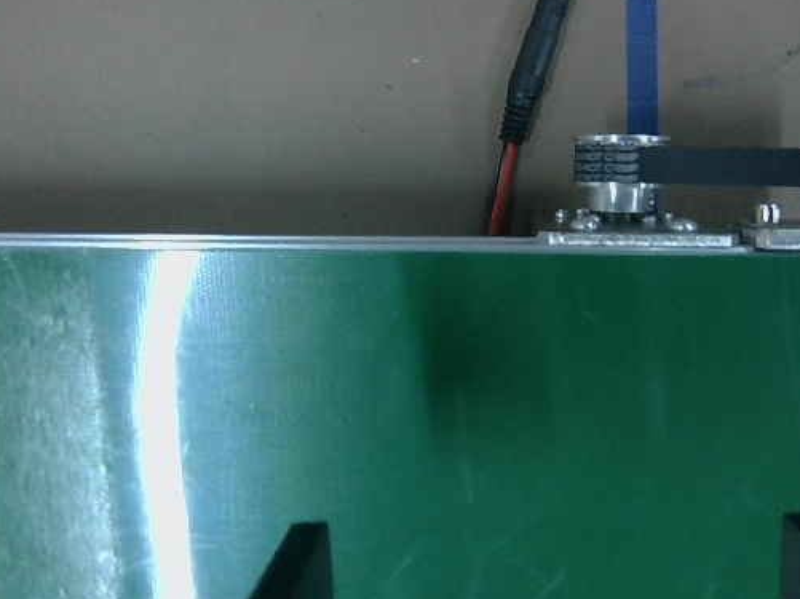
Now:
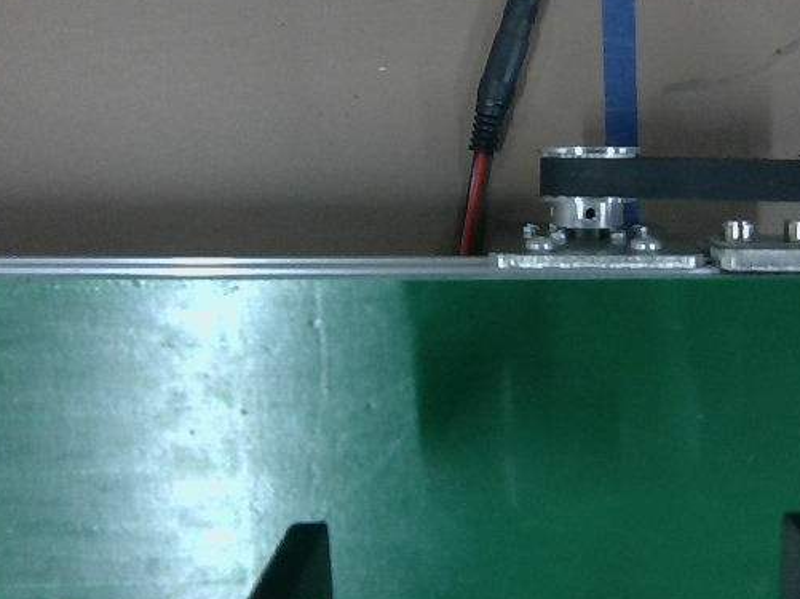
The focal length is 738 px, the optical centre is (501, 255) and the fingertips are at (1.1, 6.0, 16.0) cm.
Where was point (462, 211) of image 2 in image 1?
[490, 198]
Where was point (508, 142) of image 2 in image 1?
[535, 133]
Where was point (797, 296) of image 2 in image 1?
out of view
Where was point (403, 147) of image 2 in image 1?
[434, 135]
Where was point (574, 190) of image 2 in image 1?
[608, 176]
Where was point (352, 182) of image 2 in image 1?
[383, 169]
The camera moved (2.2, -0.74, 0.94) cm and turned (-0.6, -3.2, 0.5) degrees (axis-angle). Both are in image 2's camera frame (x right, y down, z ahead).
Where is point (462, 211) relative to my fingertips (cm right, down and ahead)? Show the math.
Match in image 1: (490, 198)
Lens distortion: small
With the camera's turn undone = (490, 198) rotated by (0.6, 3.2, -0.5) degrees = (531, 190)
Shift in x = 531 − 462 = 69 px
Pixels from centre = 531 − 501 = 30 px
Depth = (focal length × move right − pixels from centre × move ahead) / shift = (738 × 2.2 − 30 × 0.94) / 69 = (1623.6 − 28.2) / 69 = 1595.4 / 69 = 23.1 cm
Right of the camera = (x − centre x) × depth / focal length = (462 − 501) × 23.1 / 738 = -1.2 cm
Down from the camera = (y − centre y) × depth / focal length = (211 − 255) × 23.1 / 738 = -1.4 cm
Offset = (right, down, depth) − fingertips = (-1.2, -1.4, 23.1) − (1.1, 6.0, 16.0) = (-2.3, -7.4, 7.1) cm
Is that point where the fingertips would close? no
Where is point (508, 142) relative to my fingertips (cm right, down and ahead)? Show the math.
Match in image 1: (535, 133)
Lens distortion: small
With the camera's turn undone = (535, 133) rotated by (0.6, 3.2, -0.5) degrees = (575, 124)
Shift in x = 575 − 508 = 67 px
Pixels from centre = 575 − 501 = 74 px
Depth = (focal length × move right − pixels from centre × move ahead) / shift = (738 × 2.2 − 74 × 0.94) / 67 = (1623.6 − 69.56) / 67 = 1554.04 / 67 = 23.2 cm
Right of the camera = (x − centre x) × depth / focal length = (508 − 501) × 23.2 / 738 = 0.2 cm
Down from the camera = (y − centre y) × depth / focal length = (142 − 255) × 23.2 / 738 = -3.6 cm
Offset = (right, down, depth) − fingertips = (0.2, -3.6, 23.2) − (1.1, 6.0, 16.0) = (-0.9, -9.6, 7.2) cm
Is that point where the fingertips would close? no
